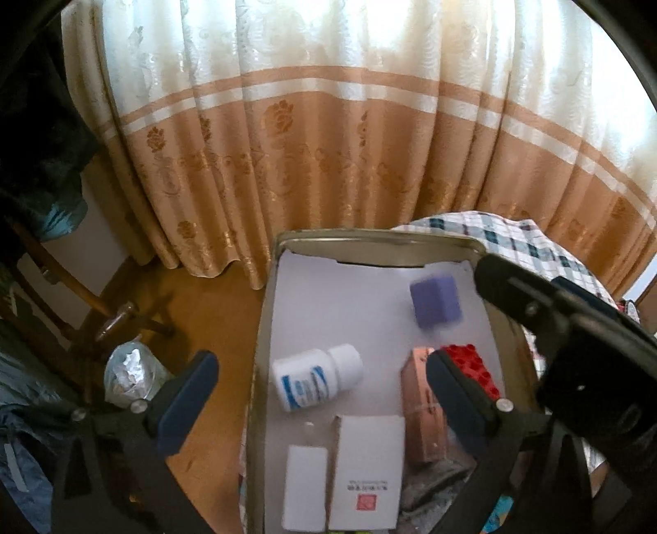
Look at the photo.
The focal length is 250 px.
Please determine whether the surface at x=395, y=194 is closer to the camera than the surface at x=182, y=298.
yes
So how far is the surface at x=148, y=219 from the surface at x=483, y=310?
Somewhere around 1.039 metres.
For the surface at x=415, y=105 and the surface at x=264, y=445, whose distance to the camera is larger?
The surface at x=415, y=105 sits farther back.
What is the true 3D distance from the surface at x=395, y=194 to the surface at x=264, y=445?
Somewhere around 0.532 metres.
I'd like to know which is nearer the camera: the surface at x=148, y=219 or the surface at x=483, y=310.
the surface at x=483, y=310
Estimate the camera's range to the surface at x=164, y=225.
Looks like 0.764 metres.
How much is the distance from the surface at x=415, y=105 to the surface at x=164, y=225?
I'd say 0.853 metres.
